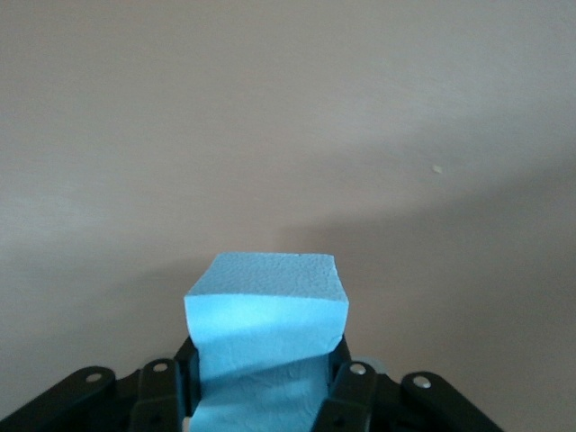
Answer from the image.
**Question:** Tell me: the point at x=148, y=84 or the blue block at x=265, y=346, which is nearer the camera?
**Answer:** The blue block at x=265, y=346 is closest.

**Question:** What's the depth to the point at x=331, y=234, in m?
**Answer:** Looks like 0.283 m.

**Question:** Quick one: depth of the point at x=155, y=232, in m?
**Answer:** It's about 0.267 m away.

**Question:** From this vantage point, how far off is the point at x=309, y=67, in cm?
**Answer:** It's roughly 27.0 cm from the lens.

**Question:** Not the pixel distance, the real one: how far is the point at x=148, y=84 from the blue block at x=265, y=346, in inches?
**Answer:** About 8.6 in, straight-line.

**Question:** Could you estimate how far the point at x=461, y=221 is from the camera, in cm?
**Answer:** Around 29.5 cm.

